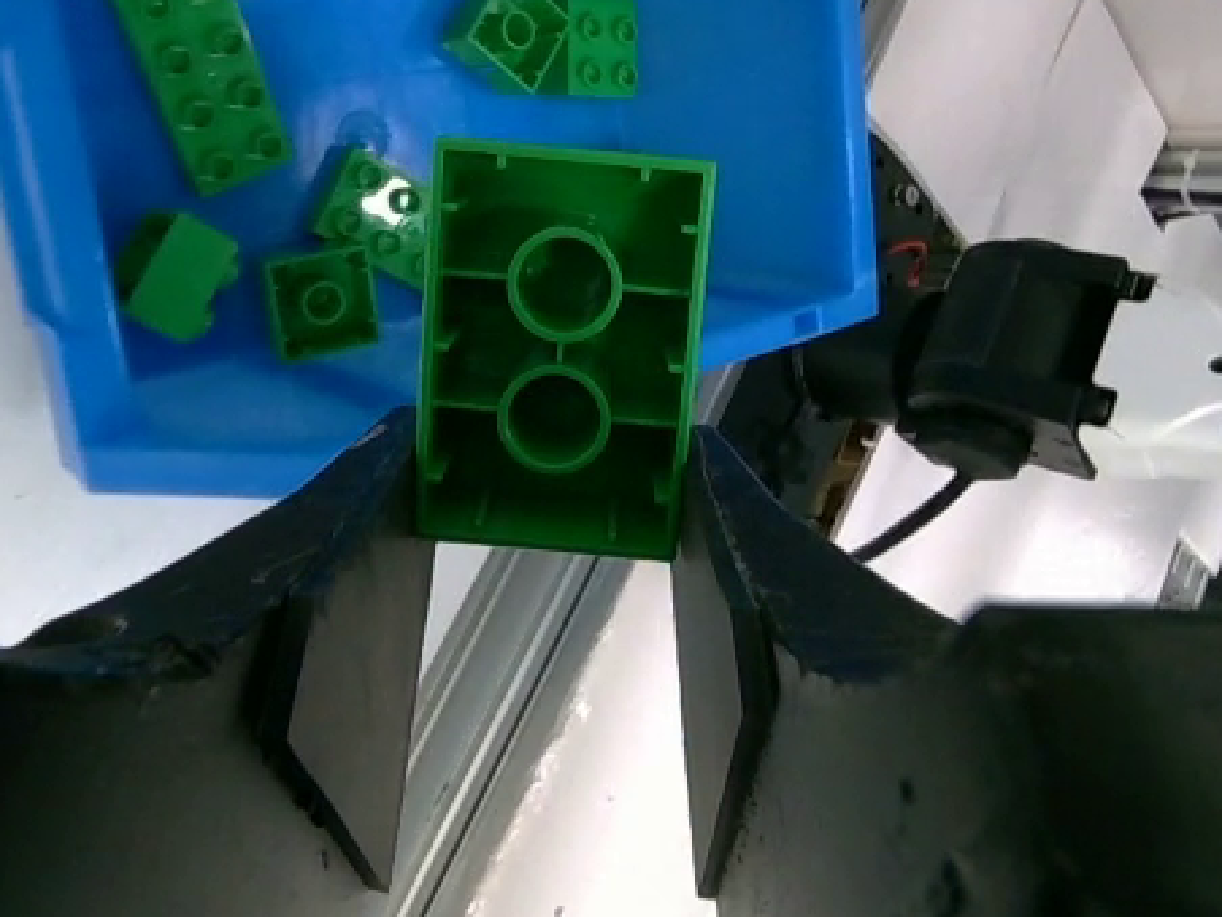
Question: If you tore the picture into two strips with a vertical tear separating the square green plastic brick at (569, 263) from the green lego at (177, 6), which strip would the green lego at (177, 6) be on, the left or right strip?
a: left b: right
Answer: a

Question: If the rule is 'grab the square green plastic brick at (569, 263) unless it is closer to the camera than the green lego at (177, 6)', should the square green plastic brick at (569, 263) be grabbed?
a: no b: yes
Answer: a

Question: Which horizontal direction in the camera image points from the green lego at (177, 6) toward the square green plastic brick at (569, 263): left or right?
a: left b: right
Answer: b

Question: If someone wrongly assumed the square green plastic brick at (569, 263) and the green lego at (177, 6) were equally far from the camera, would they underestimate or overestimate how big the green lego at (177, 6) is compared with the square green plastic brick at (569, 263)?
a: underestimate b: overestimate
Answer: a

